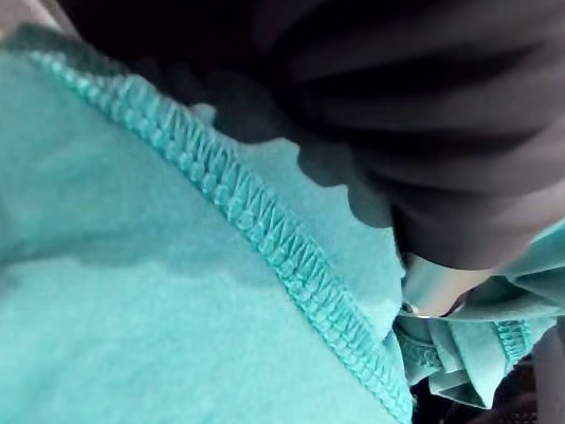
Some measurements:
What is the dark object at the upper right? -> A black ribbed, bellows-like part
I'd like the distance from the camera to the cloth at (137, 321). -> Somewhere near 2.1 inches.
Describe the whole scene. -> A close-up shows teal fabric with a thick line of overlock stitching running diagonally across it. A black ribbed part with a shiny metallic piece at its end sits at the right, casting a wavy-edged shadow on the fabric. More folded teal fabric is visible at the lower right.
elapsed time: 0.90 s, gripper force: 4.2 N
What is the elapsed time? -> 0.90 s
Along the viewing direction, how far away is pixel (273, 221)? -> The depth is 2.6 inches.
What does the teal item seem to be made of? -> Stitched fabric
